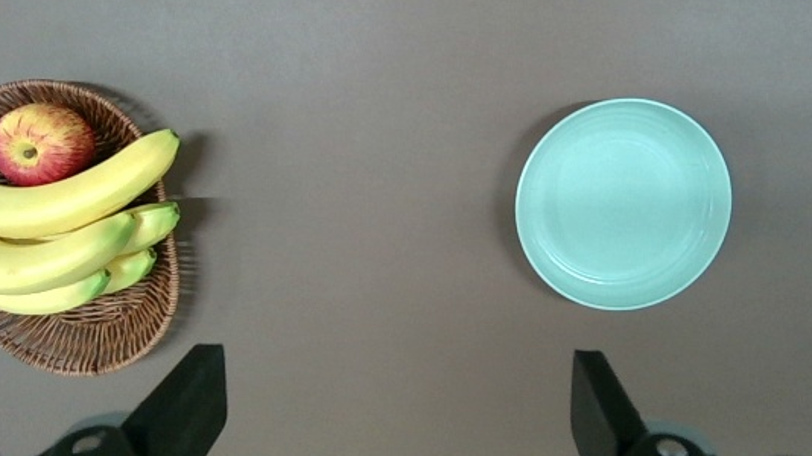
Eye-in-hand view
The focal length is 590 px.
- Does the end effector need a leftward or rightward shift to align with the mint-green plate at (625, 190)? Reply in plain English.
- In the photo, the mint-green plate at (625, 190) is found to the right of the gripper.
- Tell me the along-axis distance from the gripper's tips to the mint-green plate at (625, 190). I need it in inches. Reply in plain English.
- Counting only the direction the gripper points, the mint-green plate at (625, 190) is ahead of the jaw tips by 15.4 in.
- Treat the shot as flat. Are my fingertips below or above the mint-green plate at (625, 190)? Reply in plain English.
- The fingertips appear below the mint-green plate at (625, 190) in the shot.
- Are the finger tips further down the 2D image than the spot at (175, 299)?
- Yes.
